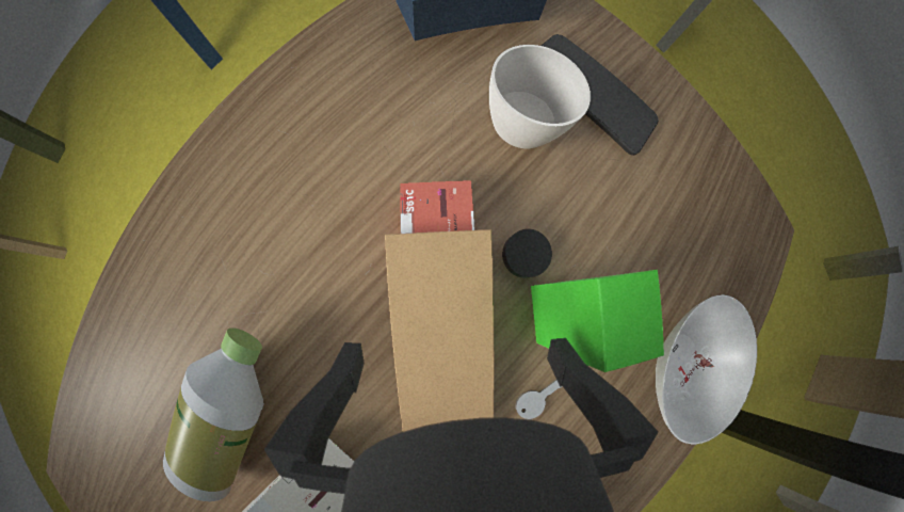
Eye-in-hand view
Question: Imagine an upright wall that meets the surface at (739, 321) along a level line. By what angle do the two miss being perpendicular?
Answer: about 64 degrees

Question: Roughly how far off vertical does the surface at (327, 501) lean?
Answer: about 51 degrees

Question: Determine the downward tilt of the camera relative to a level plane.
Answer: about 83 degrees

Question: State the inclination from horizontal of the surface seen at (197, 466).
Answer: about 24 degrees

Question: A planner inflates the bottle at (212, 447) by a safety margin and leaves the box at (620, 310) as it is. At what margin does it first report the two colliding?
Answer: about 20.8 centimetres

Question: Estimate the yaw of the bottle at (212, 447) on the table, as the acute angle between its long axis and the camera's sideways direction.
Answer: about 61 degrees

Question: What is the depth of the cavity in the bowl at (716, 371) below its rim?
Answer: about 5.3 centimetres

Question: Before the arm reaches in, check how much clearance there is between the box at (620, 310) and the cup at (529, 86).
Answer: about 10.5 centimetres

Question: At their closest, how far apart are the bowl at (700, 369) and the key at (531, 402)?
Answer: about 6.8 centimetres

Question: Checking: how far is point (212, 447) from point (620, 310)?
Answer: about 28.0 centimetres

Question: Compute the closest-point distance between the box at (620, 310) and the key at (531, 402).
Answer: about 2.7 centimetres

